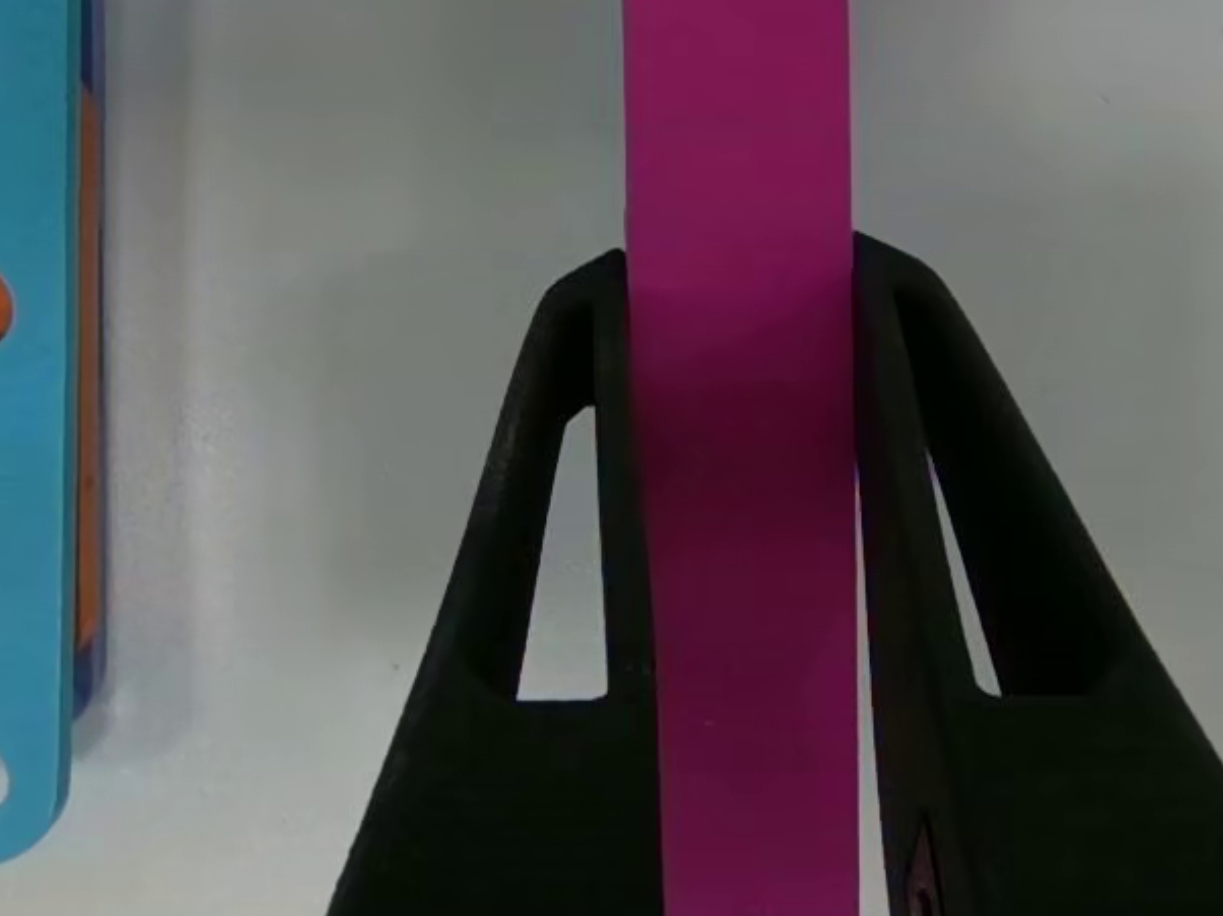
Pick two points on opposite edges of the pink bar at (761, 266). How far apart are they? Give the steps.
Real span ≈ 2.1 cm
Endpoints: (625, 270), (853, 264)
Span in the image = √((853 - 625)² + (270 - 264)²) = 228 px
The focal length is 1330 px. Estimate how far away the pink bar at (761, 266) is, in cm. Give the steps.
Distance = focal length · real span / span in the image = 1330 · 2.1 / 228 = 12.2 cm
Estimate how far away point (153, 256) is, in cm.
14.3
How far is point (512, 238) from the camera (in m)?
0.144
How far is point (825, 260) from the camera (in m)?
0.123
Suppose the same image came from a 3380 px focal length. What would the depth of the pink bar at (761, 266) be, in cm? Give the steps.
Distance = focal length · real span / span in the image = 3380 · 2.1 / 228 = 31.1 cm
